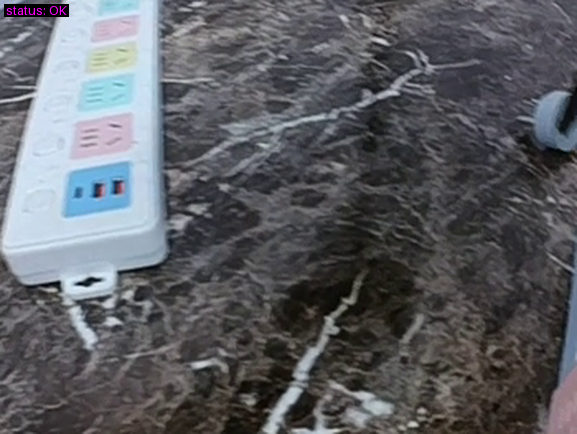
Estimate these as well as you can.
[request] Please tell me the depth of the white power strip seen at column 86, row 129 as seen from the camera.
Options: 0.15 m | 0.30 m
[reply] 0.30 m
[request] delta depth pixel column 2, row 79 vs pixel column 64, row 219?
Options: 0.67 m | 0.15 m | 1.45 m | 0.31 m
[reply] 0.15 m
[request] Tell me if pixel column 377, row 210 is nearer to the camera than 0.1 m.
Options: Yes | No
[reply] No
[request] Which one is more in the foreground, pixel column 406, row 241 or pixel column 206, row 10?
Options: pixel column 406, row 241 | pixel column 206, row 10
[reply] pixel column 406, row 241
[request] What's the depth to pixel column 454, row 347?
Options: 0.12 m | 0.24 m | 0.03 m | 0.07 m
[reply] 0.24 m
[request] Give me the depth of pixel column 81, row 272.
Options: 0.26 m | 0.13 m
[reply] 0.26 m
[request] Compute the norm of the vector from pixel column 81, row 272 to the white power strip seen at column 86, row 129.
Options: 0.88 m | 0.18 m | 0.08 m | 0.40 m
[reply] 0.08 m
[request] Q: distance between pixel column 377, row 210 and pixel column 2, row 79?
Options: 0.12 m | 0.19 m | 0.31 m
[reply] 0.31 m
